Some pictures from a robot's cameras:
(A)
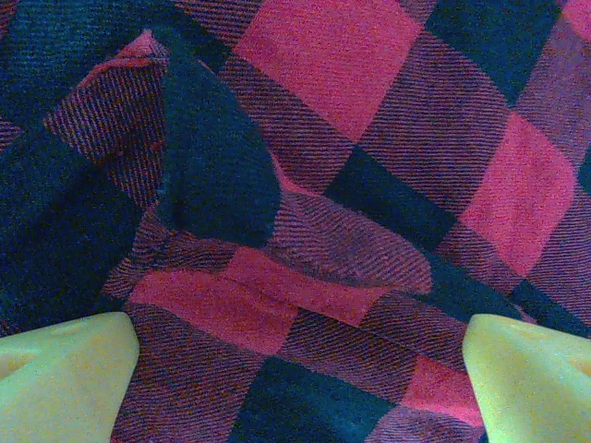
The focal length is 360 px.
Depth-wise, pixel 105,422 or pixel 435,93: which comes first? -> pixel 105,422
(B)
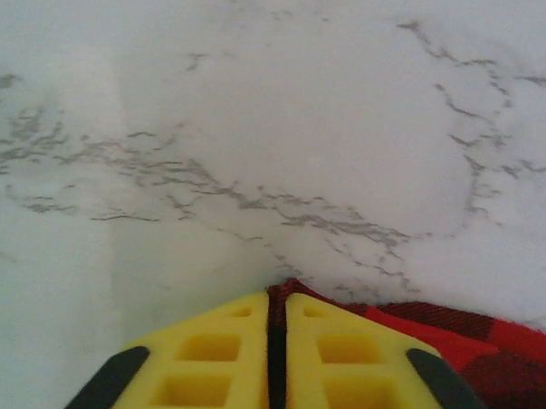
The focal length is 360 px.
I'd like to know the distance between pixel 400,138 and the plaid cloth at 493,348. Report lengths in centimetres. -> ~6.6 cm
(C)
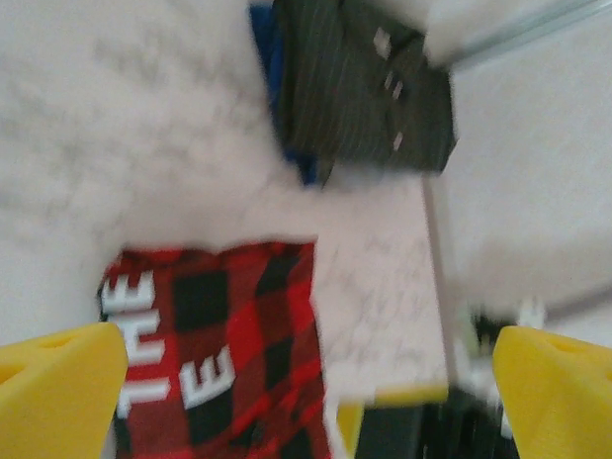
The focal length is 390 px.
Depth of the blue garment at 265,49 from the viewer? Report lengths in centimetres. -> ~43.5 cm
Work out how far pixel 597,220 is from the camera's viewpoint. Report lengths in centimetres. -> ~57.7 cm
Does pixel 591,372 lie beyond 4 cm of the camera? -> yes
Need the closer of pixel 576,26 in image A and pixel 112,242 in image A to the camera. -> pixel 112,242 in image A
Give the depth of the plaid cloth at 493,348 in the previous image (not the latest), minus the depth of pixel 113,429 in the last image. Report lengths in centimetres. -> -17.3 cm
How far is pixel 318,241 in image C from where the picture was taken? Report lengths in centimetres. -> ~47.8 cm
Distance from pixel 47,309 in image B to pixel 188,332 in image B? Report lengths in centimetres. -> ~4.0 cm
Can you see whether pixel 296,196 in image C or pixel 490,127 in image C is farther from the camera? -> pixel 490,127 in image C
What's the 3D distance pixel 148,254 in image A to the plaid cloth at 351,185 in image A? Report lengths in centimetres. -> ~5.7 cm
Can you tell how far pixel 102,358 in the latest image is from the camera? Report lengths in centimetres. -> ~8.6 cm
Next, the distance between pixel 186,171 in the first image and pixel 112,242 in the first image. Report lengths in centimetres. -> ~2.5 cm
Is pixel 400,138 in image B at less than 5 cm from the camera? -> no
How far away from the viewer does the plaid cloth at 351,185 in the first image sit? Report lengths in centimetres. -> ~10.2 cm
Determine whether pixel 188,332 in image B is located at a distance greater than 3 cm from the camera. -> yes
